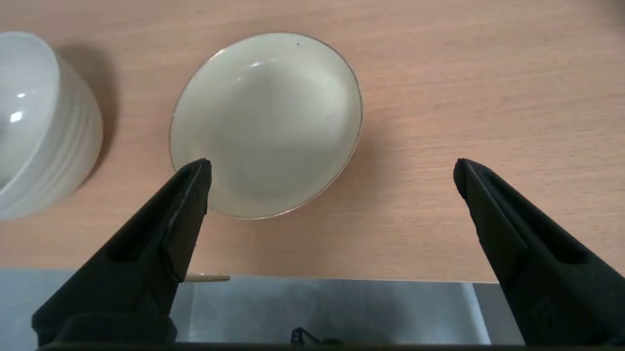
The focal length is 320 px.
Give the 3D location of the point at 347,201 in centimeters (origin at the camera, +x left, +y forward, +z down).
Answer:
(-2.4, 22.2, 1.9)

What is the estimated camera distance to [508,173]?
0.204m

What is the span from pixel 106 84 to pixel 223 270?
0.248 m

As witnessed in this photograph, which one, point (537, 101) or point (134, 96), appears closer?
point (537, 101)

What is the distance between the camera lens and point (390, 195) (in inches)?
8.54

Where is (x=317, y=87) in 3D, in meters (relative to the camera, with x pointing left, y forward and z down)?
(-0.004, 0.260, -0.071)

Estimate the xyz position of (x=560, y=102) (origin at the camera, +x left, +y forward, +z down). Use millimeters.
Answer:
(-165, 214, -48)

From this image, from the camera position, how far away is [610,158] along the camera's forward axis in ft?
0.636

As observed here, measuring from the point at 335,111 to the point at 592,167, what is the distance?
6.57 inches

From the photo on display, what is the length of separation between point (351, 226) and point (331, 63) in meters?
0.127

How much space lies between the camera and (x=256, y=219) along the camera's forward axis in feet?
0.760

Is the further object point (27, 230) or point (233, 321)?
point (233, 321)

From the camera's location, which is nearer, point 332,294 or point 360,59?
point 360,59

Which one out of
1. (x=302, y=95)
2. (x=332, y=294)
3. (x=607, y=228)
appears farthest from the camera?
(x=332, y=294)

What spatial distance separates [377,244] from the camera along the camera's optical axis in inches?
8.13

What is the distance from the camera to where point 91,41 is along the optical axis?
0.372 metres

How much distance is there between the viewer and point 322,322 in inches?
35.63

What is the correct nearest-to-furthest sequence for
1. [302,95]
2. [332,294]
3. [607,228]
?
[607,228], [302,95], [332,294]

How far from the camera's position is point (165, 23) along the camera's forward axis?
0.350 m

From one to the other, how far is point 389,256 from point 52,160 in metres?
0.240

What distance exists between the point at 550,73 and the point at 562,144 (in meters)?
0.056

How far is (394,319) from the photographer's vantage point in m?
0.860
